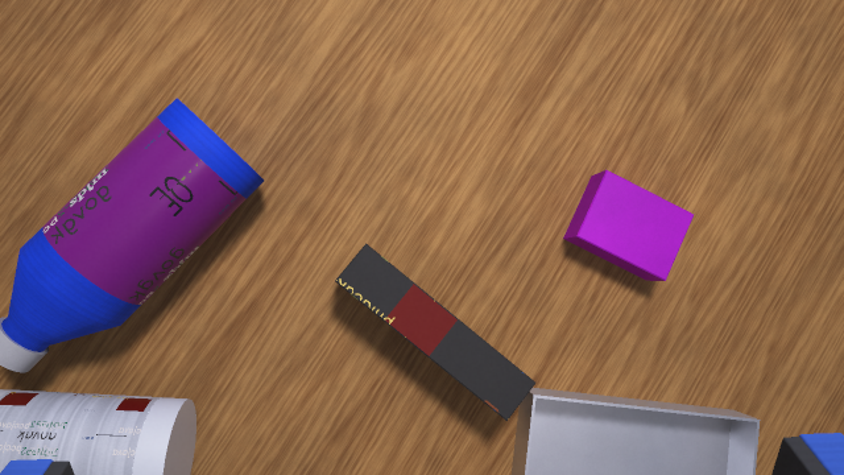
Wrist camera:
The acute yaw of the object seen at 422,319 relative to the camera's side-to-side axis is 39 deg.
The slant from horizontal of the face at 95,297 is 37 deg.
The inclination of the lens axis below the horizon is 83 deg.
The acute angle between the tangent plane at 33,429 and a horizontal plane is 36 deg.
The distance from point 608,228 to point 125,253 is 0.278 meters.
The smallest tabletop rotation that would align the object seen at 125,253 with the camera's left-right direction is 47 deg.
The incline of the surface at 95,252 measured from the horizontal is 9 deg.
